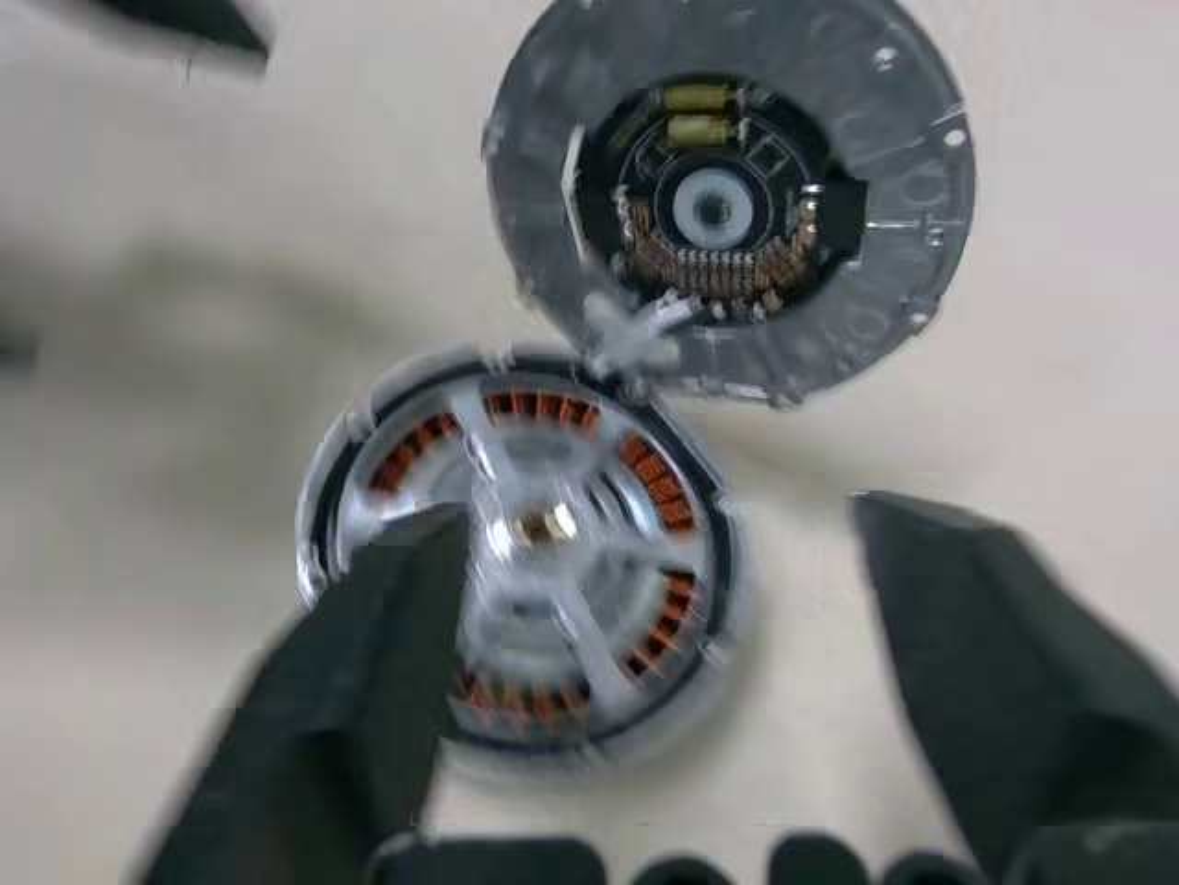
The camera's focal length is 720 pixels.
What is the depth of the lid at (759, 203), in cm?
13.5
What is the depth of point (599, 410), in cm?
16.7
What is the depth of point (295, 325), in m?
0.19
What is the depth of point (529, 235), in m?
0.15
